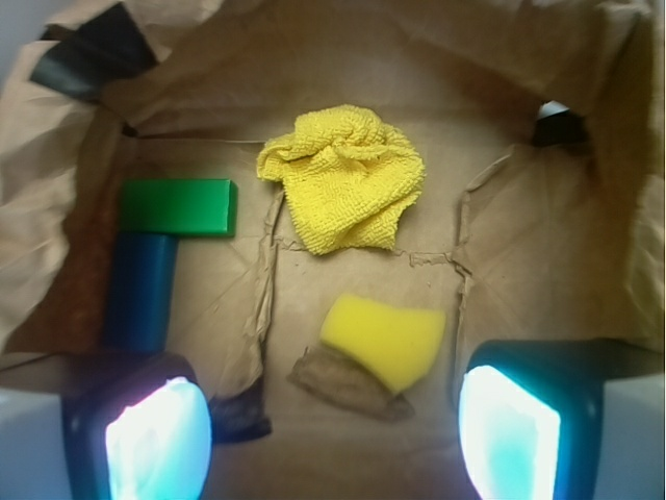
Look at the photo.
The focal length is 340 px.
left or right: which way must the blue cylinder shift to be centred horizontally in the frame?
right

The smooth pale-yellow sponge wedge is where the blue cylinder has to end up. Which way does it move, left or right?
right

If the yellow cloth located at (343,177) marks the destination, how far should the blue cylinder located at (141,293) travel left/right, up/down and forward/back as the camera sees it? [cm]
right by 10.5, up by 5.7, back by 1.4

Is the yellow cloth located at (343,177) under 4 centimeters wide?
no

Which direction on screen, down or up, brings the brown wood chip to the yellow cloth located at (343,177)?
up

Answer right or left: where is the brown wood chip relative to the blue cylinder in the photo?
right

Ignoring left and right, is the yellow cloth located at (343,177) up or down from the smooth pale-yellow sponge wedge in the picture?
up

